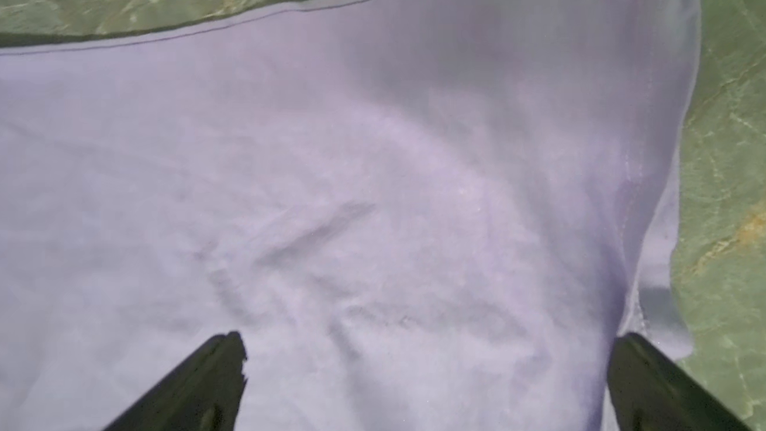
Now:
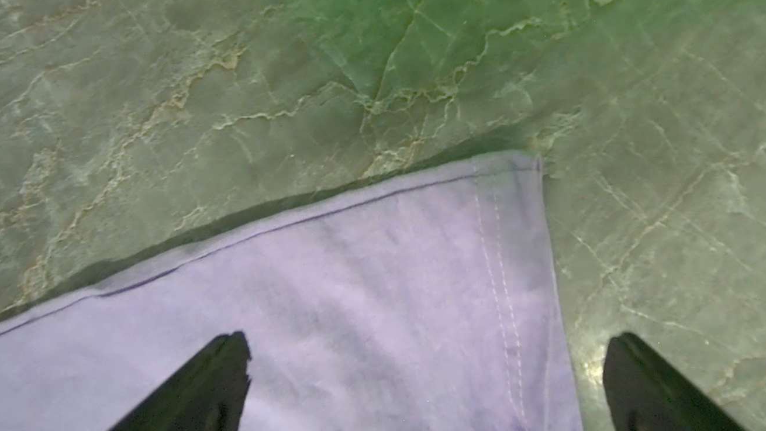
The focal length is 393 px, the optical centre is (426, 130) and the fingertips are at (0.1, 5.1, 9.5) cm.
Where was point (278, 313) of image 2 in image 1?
[444, 56]
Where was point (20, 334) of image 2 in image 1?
[219, 35]
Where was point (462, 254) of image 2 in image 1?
[611, 39]
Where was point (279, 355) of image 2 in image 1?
[435, 94]
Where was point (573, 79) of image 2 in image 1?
out of view
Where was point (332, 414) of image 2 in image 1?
[472, 147]
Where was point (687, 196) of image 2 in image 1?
out of view
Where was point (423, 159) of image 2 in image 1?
out of view
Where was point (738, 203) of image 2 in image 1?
out of view
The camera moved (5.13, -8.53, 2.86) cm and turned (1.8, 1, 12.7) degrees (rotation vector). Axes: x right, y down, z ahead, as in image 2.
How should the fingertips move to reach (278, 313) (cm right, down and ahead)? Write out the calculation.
Same point in image 1: (444, 56)
Lens distortion: small, but non-square pixels can throw off triangulation
Depth by eye ~ 14.5 cm
Right of the camera ~ -5.5 cm
Down from the camera ~ 6.3 cm
From the fingertips = (right, down, depth) - fingertips = (-5.5, 6.3, 14.5) - (0.1, 5.1, 9.5) = (-5.6, 1.2, 5.0) cm
Between the fingers? no
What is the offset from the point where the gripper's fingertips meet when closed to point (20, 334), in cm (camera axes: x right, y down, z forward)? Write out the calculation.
Same point in image 1: (219, 35)
Lens distortion: small, but non-square pixels can throw off triangulation
Depth by eye ~ 15.3 cm
Right of the camera ~ -15.9 cm
Down from the camera ~ 7.4 cm
From the fingertips = (right, down, depth) - fingertips = (-15.9, 7.4, 15.3) - (0.1, 5.1, 9.5) = (-16.0, 2.3, 5.8) cm
Between the fingers? no
